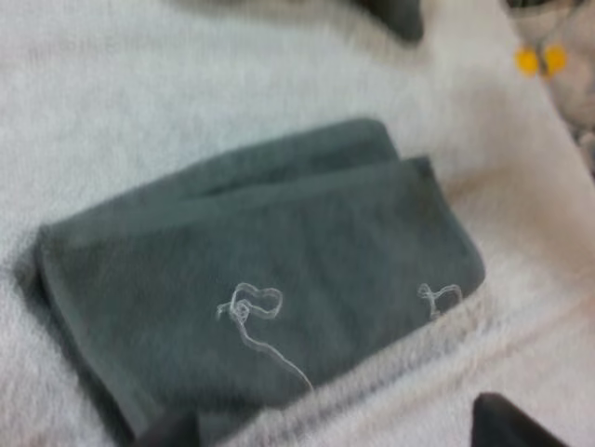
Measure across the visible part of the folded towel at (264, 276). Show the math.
Real size ≈ 14.4 cm
Opposite edges: (215, 157), (310, 386)
Size in the image = √((310 - 215)² + (386 - 157)²) = 248 px
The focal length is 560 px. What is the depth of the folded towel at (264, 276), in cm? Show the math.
Distance from the camera = focal length × real size / size in the image = 560 × 14.4 / 248 = 32.5 cm
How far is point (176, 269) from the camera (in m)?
0.292
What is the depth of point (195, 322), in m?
0.287
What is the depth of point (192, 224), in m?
0.310
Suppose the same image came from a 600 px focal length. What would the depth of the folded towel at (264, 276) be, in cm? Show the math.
Distance from the camera = focal length × real size / size in the image = 600 × 14.4 / 248 = 34.8 cm
